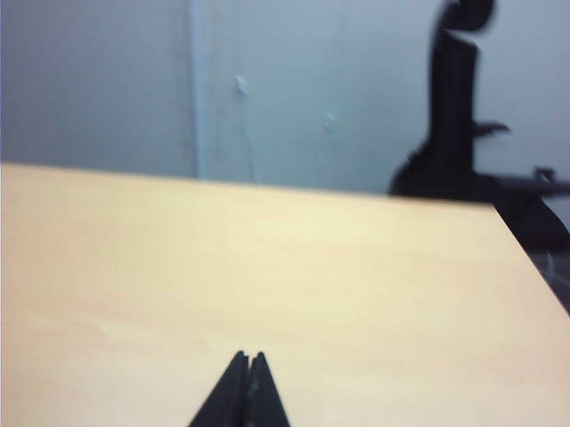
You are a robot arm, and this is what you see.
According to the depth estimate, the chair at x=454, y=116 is 1.24 m from the camera.
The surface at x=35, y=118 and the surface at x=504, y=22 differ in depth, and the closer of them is the surface at x=504, y=22.
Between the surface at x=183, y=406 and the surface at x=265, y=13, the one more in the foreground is the surface at x=183, y=406.
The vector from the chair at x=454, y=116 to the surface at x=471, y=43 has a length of 0.21 m.
